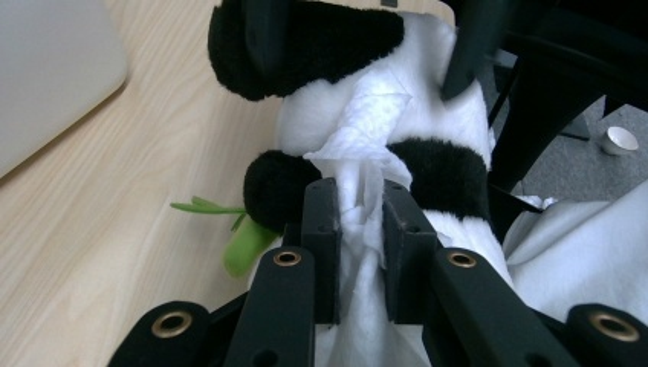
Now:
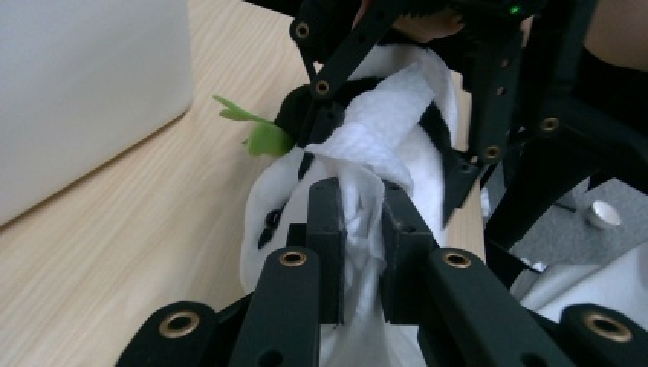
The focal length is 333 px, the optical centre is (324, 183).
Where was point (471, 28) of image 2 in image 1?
moved
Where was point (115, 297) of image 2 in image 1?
[56, 298]
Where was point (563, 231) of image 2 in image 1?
[575, 163]
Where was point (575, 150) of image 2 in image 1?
[576, 74]
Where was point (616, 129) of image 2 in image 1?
[626, 42]
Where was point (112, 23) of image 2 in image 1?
out of view
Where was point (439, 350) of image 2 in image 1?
on the gripper
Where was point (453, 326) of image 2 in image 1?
on the gripper
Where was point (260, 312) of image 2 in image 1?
on the gripper
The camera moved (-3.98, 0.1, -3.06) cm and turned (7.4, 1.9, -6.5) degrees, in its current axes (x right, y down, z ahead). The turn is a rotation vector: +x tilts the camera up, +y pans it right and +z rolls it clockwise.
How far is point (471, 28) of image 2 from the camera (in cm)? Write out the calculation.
Same point in image 1: it moved, so can't triangulate
Estimated depth ~ 12.5 cm
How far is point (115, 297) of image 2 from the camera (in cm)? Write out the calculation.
Same point in image 1: (56, 298)
Lens distortion: small
With the camera's turn undone = (56, 298) rotated by (-7.4, -1.9, 6.5) degrees = (8, 318)
Parallax in x = 8 - 115 = -107 px
Pixels from centre = 8 - 324 = -316 px
Depth = (focal length * move right - pixels from centre * move ahead) / parallax = (333 * (-3.98) - (-316) * (-3.06)) / (-107) = (-1325.34 - 966.96) / (-107) = -2292.3 / (-107) = 21.4 cm
